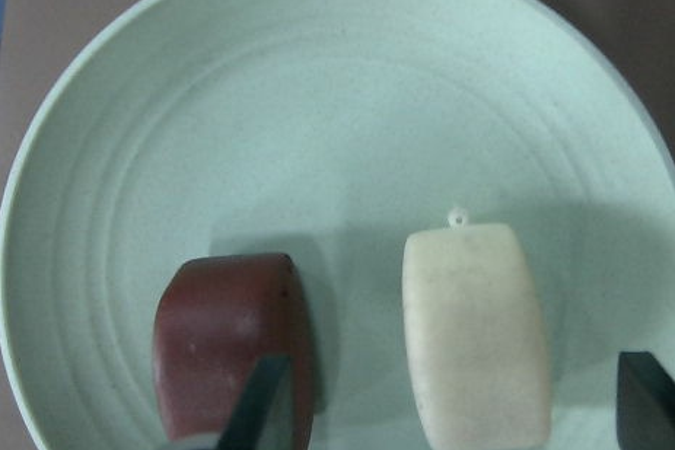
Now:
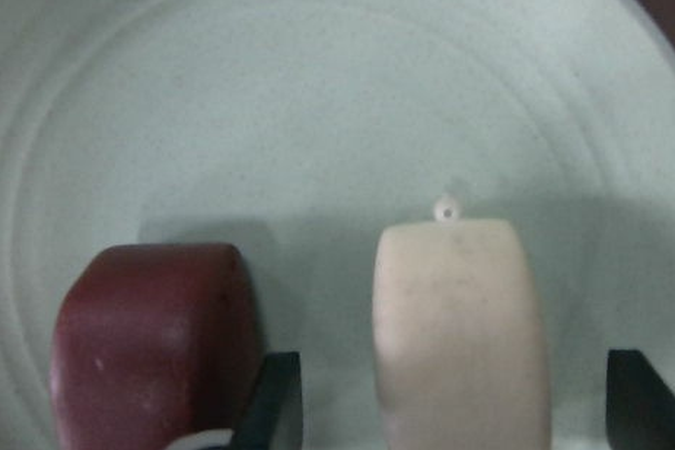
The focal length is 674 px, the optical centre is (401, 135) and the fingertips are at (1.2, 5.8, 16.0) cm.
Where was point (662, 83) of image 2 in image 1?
[622, 109]
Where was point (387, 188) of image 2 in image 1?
[408, 203]
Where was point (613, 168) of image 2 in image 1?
[590, 178]
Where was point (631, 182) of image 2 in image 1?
[606, 189]
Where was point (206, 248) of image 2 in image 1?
[266, 257]
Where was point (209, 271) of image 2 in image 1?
[270, 275]
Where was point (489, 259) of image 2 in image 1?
[494, 259]
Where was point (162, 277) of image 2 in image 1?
[233, 281]
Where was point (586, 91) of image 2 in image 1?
[565, 117]
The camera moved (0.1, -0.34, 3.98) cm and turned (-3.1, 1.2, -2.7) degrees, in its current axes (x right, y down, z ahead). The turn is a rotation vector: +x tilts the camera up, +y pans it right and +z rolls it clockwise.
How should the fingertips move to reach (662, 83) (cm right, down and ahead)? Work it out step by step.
In image 1: (622, 109)
Lens distortion: small
Without the rotation = (622, 109) rotated by (3.1, -1.2, 2.7) degrees = (609, 83)
Shift in x = 609 − 662 = -53 px
Pixels from centre = 609 − 401 = 208 px
Depth = (focal length × move right − pixels from centre × move ahead) ÷ shift = (674 × 0.1 − 208 × 3.98) ÷ (-53) = (67.4 − 827.84) ÷ (-53) = -760.44 ÷ (-53) = 14.3 cm
Right of the camera = (x − centre x) × depth ÷ focal length = (662 − 401) × 14.3 ÷ 674 = 5.5 cm
Down from the camera = (y − centre y) × depth ÷ focal length = (83 − 135) × 14.3 ÷ 674 = -1.1 cm
From the fingertips = (right, down, depth) − fingertips = (5.5, -1.1, 14.3) − (1.2, 5.8, 16.0) = (4.3, -6.9, -1.7) cm
Between the fingers? no
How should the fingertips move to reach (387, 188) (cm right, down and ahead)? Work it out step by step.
In image 1: (408, 203)
Lens distortion: small
Without the rotation = (408, 203) rotated by (3.1, -1.2, 2.7) degrees = (392, 166)
Shift in y = 166 − 188 = -22 px
Pixels from centre = 166 − 135 = 31 px
Depth = (focal length × move down − pixels from centre × move ahead) ÷ shift = (674 × (-0.34) − 31 × 3.98) ÷ (-22) = (-229.16 − 123.38) ÷ (-22) = -352.54 ÷ (-22) = 16.0 cm
Right of the camera = (x − centre x) × depth ÷ focal length = (387 − 401) × 16.0 ÷ 674 = -0.3 cm
Down from the camera = (y − centre y) × depth ÷ focal length = (188 − 135) × 16.0 ÷ 674 = 1.3 cm
From the fingertips = (right, down, depth) − fingertips = (-0.3, 1.3, 16.0) − (1.2, 5.8, 16.0) = (-1.5, -4.5, 0.0) cm
Between the fingers? no
